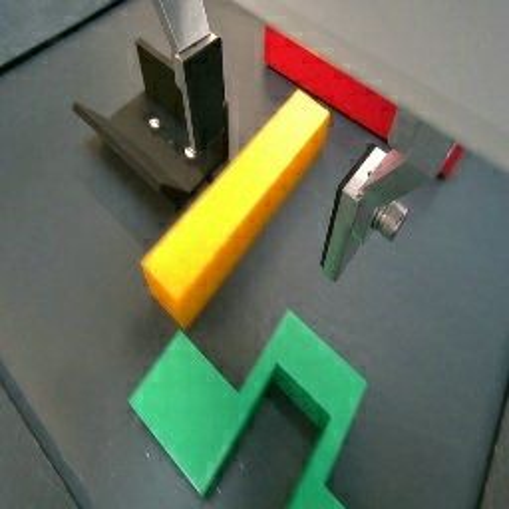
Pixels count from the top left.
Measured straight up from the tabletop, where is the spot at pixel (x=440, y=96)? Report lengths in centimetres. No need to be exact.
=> 19 centimetres
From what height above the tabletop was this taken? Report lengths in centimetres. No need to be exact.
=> 23 centimetres
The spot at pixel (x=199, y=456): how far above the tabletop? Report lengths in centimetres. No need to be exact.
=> 3 centimetres
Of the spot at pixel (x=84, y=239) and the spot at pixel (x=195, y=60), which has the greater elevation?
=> the spot at pixel (x=195, y=60)
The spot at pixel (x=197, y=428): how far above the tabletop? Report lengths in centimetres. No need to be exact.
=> 3 centimetres
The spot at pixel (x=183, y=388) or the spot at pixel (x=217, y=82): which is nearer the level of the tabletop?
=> the spot at pixel (x=183, y=388)
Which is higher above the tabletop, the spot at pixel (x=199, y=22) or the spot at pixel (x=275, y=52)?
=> the spot at pixel (x=199, y=22)
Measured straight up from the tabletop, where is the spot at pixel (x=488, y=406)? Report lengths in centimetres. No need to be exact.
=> 0 centimetres
